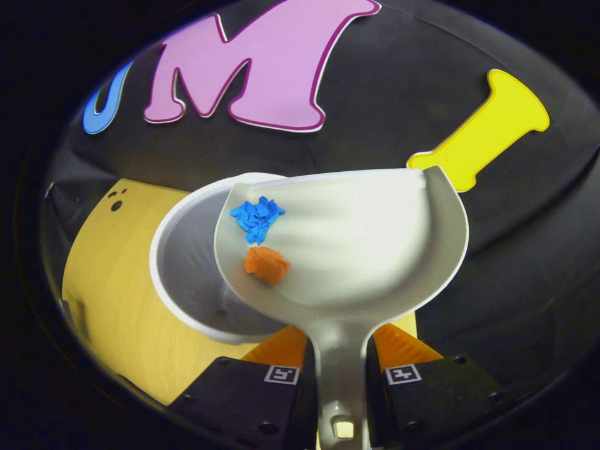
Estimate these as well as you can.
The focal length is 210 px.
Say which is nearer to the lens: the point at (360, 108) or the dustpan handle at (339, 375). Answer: dustpan handle at (339, 375)
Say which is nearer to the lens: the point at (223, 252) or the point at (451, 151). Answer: point at (223, 252)
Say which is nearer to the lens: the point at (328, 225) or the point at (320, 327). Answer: point at (320, 327)
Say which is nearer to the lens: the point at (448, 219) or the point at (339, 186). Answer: point at (448, 219)
